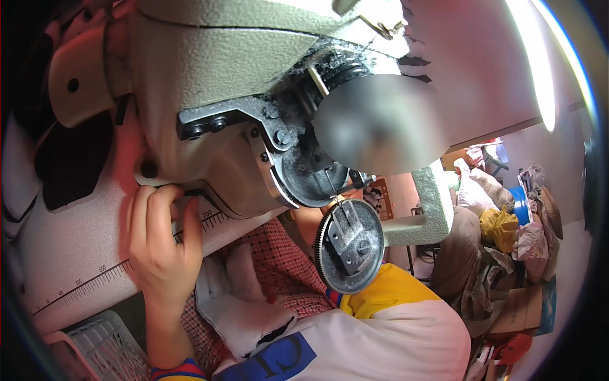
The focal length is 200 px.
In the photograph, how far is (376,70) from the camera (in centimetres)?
8.7

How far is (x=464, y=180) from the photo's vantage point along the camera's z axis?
1.534 meters

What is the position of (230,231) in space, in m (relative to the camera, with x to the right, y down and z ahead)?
(-0.081, 0.052, 0.211)

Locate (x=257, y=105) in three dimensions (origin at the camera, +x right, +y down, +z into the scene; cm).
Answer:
(-1.8, -3.3, 7.4)

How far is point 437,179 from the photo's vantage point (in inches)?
3.62

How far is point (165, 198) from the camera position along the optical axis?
11.7cm

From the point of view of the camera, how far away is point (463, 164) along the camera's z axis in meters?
1.689

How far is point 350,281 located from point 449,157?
261.7 cm

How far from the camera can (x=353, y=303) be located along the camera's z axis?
0.269 m

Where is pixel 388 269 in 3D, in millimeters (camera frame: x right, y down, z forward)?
(142, 135, 274)

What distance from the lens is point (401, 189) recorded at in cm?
174.8

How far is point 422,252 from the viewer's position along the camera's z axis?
1766mm

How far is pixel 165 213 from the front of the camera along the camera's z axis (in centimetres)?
11.4
